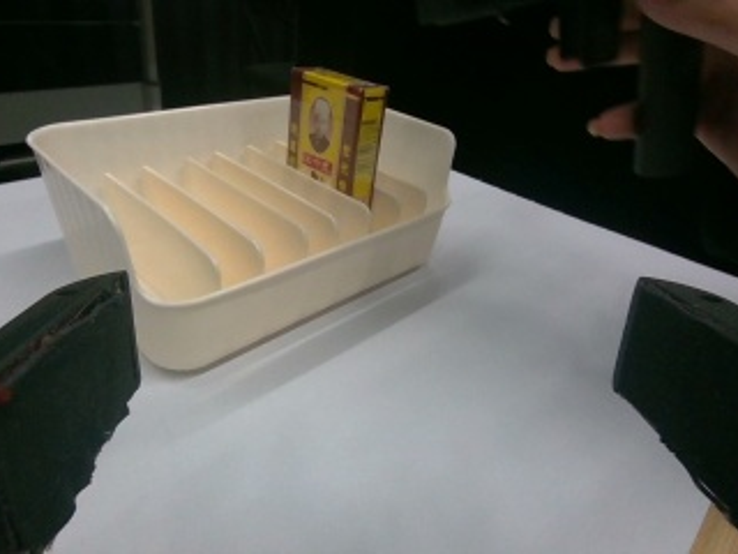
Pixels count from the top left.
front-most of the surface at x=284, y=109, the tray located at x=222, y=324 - The tray located at x=222, y=324.
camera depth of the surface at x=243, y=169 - 32.4 cm.
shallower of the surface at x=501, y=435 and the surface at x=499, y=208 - The surface at x=501, y=435.
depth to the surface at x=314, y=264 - 26.4 cm.
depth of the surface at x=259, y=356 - 26.7 cm.
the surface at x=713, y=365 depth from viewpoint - 7.5 cm.
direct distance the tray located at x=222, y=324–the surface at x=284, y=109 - 20.7 cm.
